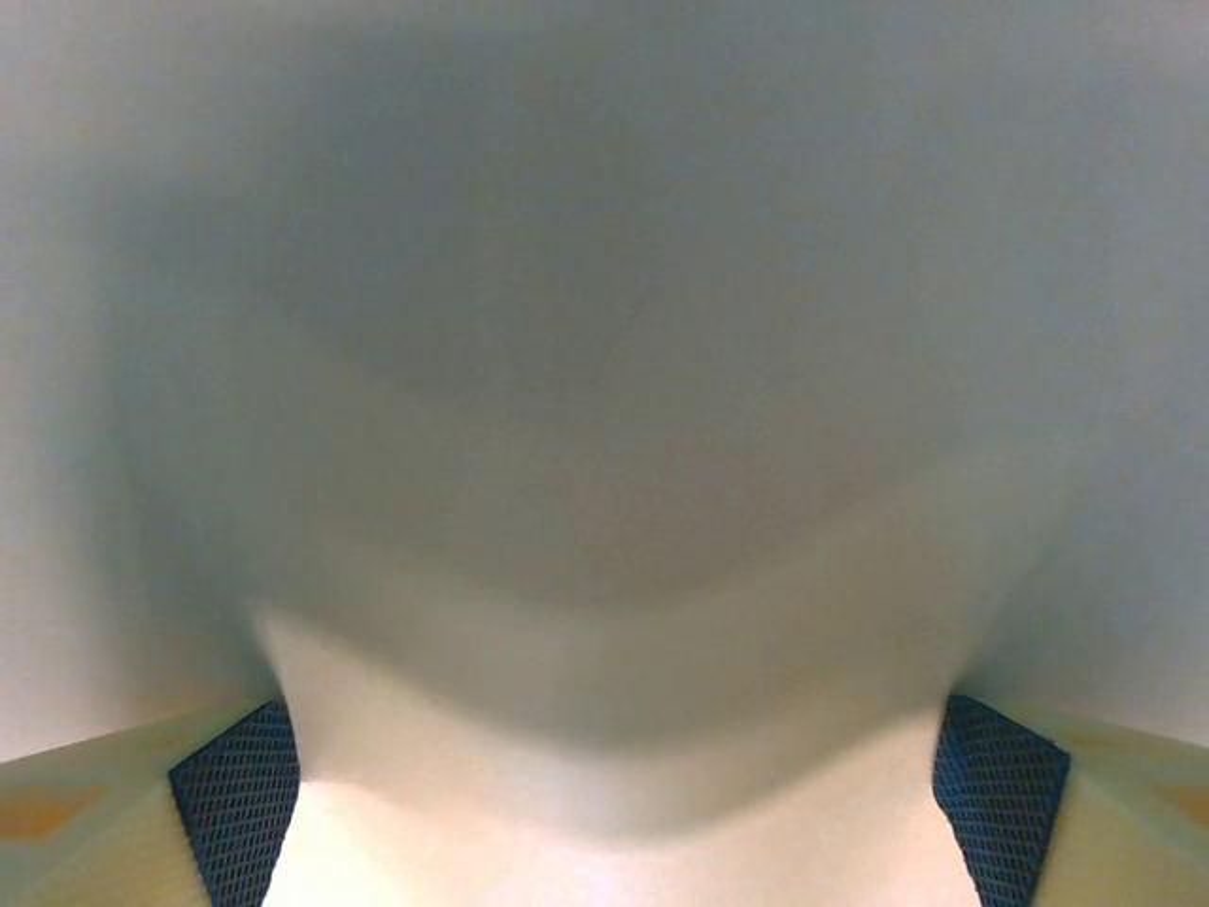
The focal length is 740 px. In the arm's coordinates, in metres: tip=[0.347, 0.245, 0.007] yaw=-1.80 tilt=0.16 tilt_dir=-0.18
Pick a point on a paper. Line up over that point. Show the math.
Paper: at (605, 475)
Going straight down, the gripper lands at: (618, 735)
Offset right in the picture ≈ -0.001 m
Offset up in the picture ≈ 0.035 m
Picture right, in the arm's axes = (cos(yaw), sin(yaw)) = (cos(-1.80), sin(-1.80)) = (-0.227, -0.974)
Picture up, in the arm's axes = (-sin(yaw), cos(yaw)) = (0.974, -0.227)
Move = offset right * picture right + offset up * picture up = -0.001 * (-0.227, -0.974) + 0.035 * (0.974, -0.227) = (0.034, -0.007) m
Goal = tip + move = (0.347, 0.245) + (0.034, -0.007) = (0.381, 0.238) m
Length of the move = sqrt(0.034^2 + (-0.007)^2) = 0.035 m
Lined up already (within 0.02 m)? 0.035 >= 0.02, so no
